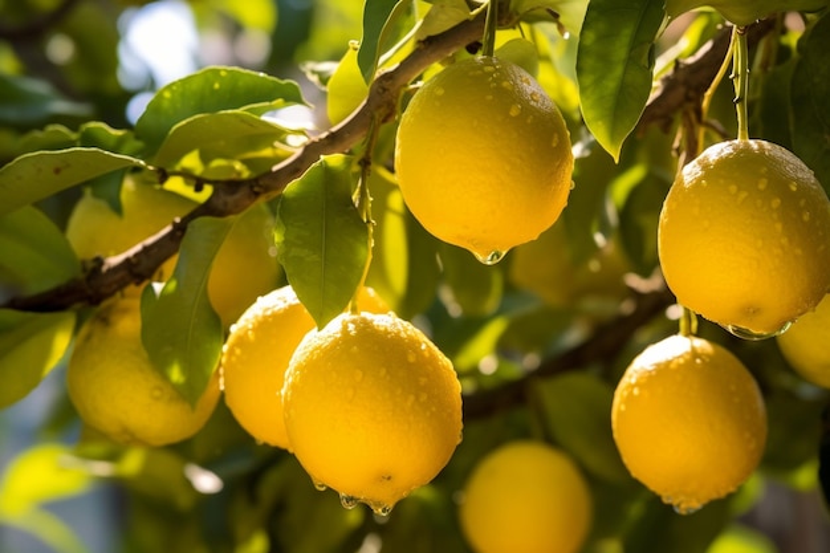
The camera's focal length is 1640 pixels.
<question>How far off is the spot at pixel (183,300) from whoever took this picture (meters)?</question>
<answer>0.659 m</answer>
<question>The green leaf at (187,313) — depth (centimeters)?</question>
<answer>66.2 cm</answer>
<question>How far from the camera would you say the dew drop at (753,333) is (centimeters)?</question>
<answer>58.5 cm</answer>
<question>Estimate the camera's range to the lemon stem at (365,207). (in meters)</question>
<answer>0.624 m</answer>
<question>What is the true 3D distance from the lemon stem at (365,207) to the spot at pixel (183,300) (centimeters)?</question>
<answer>9.0 cm</answer>
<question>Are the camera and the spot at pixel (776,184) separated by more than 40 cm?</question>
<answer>yes</answer>
